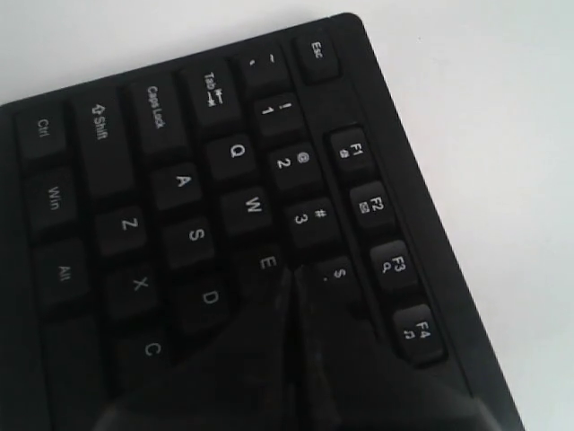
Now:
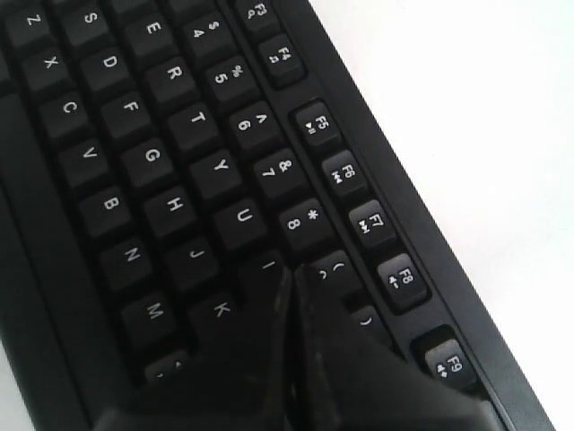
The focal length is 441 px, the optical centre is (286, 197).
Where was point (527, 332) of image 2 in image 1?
out of view
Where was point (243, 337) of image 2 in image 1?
on the gripper
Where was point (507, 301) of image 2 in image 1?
out of view
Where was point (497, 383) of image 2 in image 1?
out of view
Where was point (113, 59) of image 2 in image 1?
[214, 294]
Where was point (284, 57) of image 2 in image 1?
[422, 333]
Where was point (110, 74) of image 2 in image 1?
[208, 314]
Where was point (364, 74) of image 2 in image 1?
[499, 332]
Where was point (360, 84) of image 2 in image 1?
[494, 346]
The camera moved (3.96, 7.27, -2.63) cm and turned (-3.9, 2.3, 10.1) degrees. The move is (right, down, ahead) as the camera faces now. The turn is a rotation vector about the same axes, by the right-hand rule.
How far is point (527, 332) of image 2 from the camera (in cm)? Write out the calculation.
Match in image 1: out of view, so can't triangulate
Depth by eye ≈ 16.0 cm
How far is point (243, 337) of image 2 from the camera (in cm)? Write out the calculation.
Match in image 1: it moves with the camera, so can't triangulate
Depth by eye ≈ 7.9 cm
